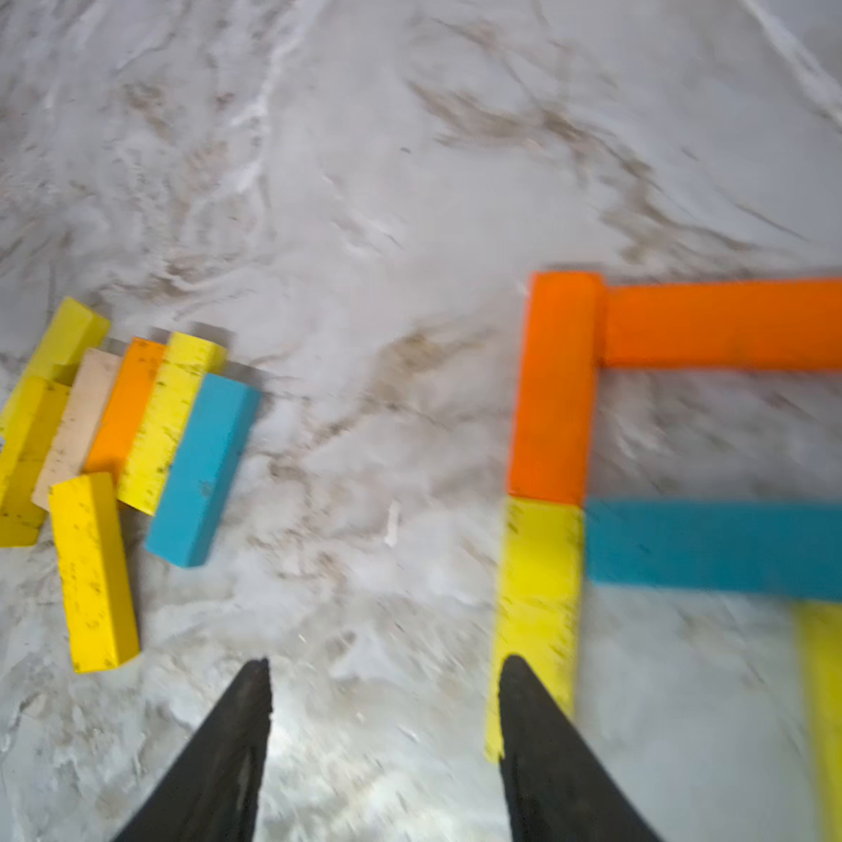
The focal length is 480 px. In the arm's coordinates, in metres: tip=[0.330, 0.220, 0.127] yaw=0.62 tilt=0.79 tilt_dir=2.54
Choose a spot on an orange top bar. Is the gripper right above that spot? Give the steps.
Orange top bar: at (744, 321)
Spot straight below the gripper: (477, 619)
Gap right in the picture ≈ 0.105 m
Gap up in the picture ≈ 0.101 m
Picture right, in the arm's axes = (cos(yaw), sin(yaw)) = (cos(0.62), sin(0.62)) = (0.814, 0.581)
Picture up, in the arm's axes = (-sin(yaw), cos(yaw)) = (-0.581, 0.814)
Move = gap right × picture right + gap up × picture up = 0.105 × (0.814, 0.581) + 0.101 × (-0.581, 0.814) = (0.027, 0.143) m
Goal = tip + move = (0.330, 0.220) + (0.027, 0.143) = (0.357, 0.363) m
Distance to move = √(0.027² + 0.143²) = 0.146 m
Lined up (within 0.02 m)? 0.146 ≥ 0.02, so no
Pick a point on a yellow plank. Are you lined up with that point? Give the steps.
Yellow plank: at (538, 595)
Spot straight below the gripper: (477, 619)
Gap right in the picture ≈ 0.026 m
Gap up in the picture ≈ 0.011 m
Picture right, in the arm's axes = (cos(yaw), sin(yaw)) = (cos(0.62), sin(0.62)) = (0.814, 0.581)
Picture up, in the arm's axes = (-sin(yaw), cos(yaw)) = (-0.581, 0.814)
Move = gap right × picture right + gap up × picture up = 0.026 × (0.814, 0.581) + 0.011 × (-0.581, 0.814) = (0.015, 0.024) m
Goal = tip + move = (0.330, 0.220) + (0.015, 0.024) = (0.345, 0.244) m
Distance to move = √(0.015² + 0.024²) = 0.028 m
Lined up (within 0.02 m)? 0.028 ≥ 0.02, so no
